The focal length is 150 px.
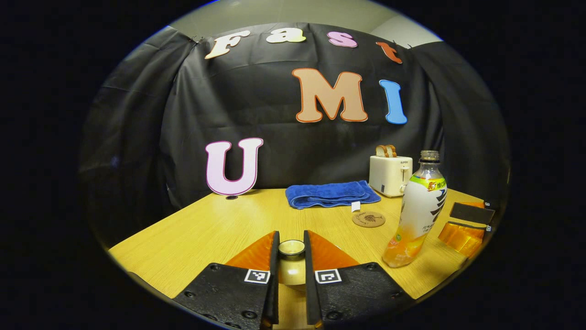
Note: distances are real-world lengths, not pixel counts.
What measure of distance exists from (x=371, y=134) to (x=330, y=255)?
71.9cm

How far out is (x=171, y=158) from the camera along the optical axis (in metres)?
0.57

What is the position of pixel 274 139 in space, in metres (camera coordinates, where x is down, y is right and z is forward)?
(-0.161, -0.084, 0.687)

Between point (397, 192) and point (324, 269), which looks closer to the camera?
point (324, 269)

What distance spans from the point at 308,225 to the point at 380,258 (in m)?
0.20

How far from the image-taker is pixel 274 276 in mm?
67

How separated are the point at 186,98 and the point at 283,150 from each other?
26.50 inches

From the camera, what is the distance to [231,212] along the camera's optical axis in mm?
432

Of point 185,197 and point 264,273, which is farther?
point 185,197

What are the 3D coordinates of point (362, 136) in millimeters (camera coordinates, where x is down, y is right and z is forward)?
(-181, 347, 648)

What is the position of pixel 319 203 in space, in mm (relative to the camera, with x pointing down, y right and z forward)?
(125, 87, 456)

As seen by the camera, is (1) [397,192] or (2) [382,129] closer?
(1) [397,192]

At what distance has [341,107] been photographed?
621 millimetres

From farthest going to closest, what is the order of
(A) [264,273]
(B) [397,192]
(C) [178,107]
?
(C) [178,107], (B) [397,192], (A) [264,273]

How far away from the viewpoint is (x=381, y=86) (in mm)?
586

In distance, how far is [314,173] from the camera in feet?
2.31

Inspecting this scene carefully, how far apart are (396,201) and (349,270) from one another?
1.561 ft

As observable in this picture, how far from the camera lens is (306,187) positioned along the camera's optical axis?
586 millimetres

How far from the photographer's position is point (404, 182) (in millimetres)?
414

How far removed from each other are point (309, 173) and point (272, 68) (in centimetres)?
66.2

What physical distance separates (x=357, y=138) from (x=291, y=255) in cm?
68.2

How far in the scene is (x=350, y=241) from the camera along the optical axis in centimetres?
24.3

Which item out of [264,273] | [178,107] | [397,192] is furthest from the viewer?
[178,107]
